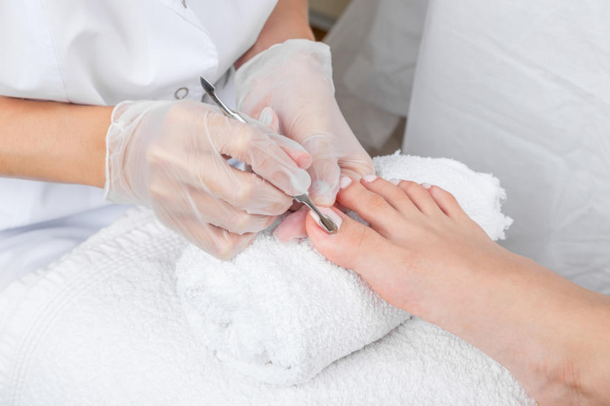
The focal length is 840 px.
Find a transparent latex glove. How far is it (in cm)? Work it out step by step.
Location: (201, 171)
Edge pixels: (106, 140), (291, 200)
Size in pixels = sqrt((291 - 106)**2 + (200 - 140)**2) = 194 px
Physical size ~ 16.0 cm
Distance from the camera = focal length * physical size / size in pixels = 840 * 16.0 / 194 = 69.3 cm
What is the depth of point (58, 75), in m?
0.720
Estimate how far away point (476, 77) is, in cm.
97.1
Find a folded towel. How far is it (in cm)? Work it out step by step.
Location: (310, 290)
Edge pixels: (204, 342), (499, 187)
Size in pixels = sqrt((499 - 204)**2 + (342 - 187)**2) = 333 px
Physical size ~ 26.9 cm
Distance from the camera = focal length * physical size / size in pixels = 840 * 26.9 / 333 = 67.9 cm
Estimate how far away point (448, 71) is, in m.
0.999
